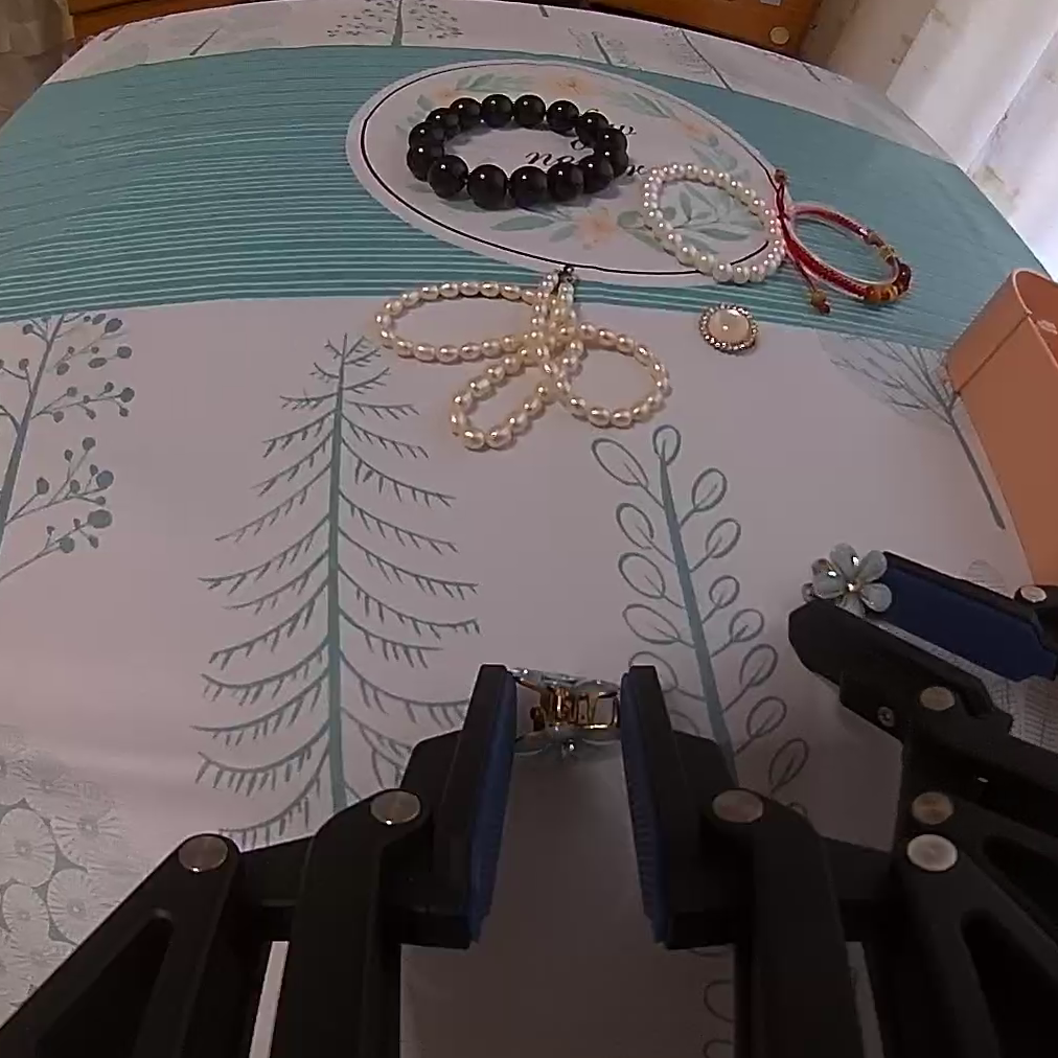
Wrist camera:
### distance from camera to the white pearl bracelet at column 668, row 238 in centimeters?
22.0 centimetres

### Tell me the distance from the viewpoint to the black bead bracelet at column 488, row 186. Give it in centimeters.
21.0 centimetres

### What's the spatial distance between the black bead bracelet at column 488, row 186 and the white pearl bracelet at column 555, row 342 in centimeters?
7.8 centimetres

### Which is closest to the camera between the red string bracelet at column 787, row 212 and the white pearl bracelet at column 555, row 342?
The white pearl bracelet

